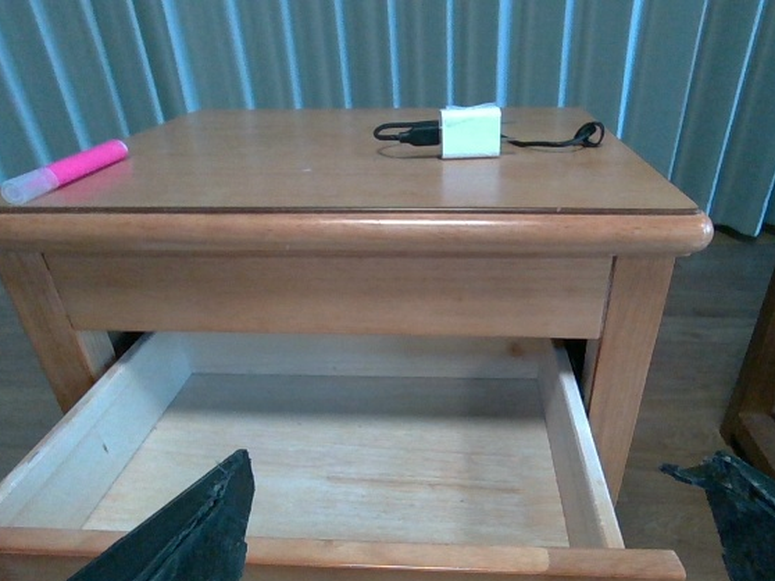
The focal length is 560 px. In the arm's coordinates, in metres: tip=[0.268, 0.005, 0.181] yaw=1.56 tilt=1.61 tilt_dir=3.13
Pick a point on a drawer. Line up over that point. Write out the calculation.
Drawer: pixel (434, 527)
Going straight down, the gripper lands: below the image
Offset right in the image ≈ -0.008 m
Offset up in the image ≈ 0.195 m
Image right, in the arm's axes = (cos(yaw), sin(yaw)) = (cos(1.56), sin(1.56)) = (0.011, 1.000)
Image up, in the arm's axes = (-sin(yaw), cos(yaw)) = (-1.000, 0.011)
Move = offset right × image right + offset up × image up = -0.008 × (0.011, 1.000) + 0.195 × (-1.000, 0.011) = (-0.195, -0.006) m
Target = tip + move = (0.268, 0.005) + (-0.195, -0.006) = (0.073, -0.001) m
Distance to move = √((-0.195)² + (-0.006)²) = 0.195 m
Lined up to begin with (within 0.02 m)? 0.195 ≥ 0.02, so no
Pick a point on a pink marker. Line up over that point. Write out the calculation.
Pink marker: pixel (72, 167)
Going straight down, the gripper lands: below the image
Offset right in the image ≈ -0.273 m
Offset up in the image ≈ 0.346 m
Image right, in the arm's axes = (cos(yaw), sin(yaw)) = (cos(1.56), sin(1.56)) = (0.011, 1.000)
Image up, in the arm's axes = (-sin(yaw), cos(yaw)) = (-1.000, 0.011)
Move = offset right × image right + offset up × image up = -0.273 × (0.011, 1.000) + 0.346 × (-1.000, 0.011) = (-0.349, -0.269) m
Target = tip + move = (0.268, 0.005) + (-0.349, -0.269) = (-0.081, -0.264) m
Distance to move = √((-0.349)² + (-0.269)²) = 0.441 m
Lined up to begin with (within 0.02 m)? 0.441 ≥ 0.02, so no
